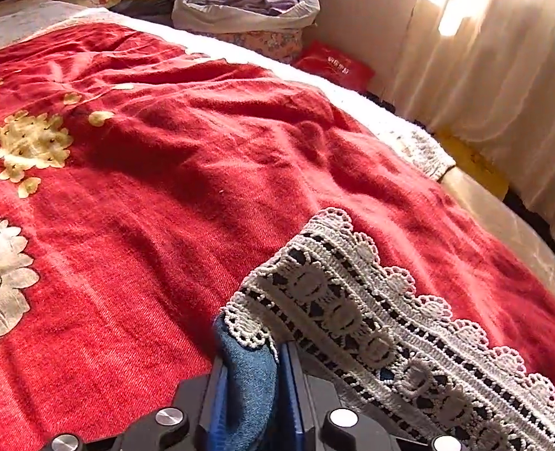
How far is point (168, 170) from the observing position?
0.594ft

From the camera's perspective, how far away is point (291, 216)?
0.548ft

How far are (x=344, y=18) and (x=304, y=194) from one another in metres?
1.479

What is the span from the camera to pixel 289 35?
47.00 inches

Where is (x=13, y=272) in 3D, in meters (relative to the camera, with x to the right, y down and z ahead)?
(-0.122, 0.018, 0.122)

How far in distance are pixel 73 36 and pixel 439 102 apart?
50.06 inches

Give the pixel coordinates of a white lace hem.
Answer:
[393,339]

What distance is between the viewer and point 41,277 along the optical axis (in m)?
0.124

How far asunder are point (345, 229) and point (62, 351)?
0.398ft

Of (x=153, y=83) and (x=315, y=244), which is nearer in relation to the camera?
(x=315, y=244)

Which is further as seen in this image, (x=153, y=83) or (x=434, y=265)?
(x=153, y=83)

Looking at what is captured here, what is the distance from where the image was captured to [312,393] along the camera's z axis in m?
0.086

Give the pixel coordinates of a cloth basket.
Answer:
[248,13]

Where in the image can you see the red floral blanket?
(156, 185)

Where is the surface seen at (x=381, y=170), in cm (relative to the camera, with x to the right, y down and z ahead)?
(7.0, -3.8, 22.1)

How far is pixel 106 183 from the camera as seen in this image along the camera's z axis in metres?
0.175

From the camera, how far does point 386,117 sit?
327 millimetres

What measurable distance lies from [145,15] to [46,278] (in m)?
1.477

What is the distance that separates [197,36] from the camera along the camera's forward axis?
462 mm

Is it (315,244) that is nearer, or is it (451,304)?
(315,244)
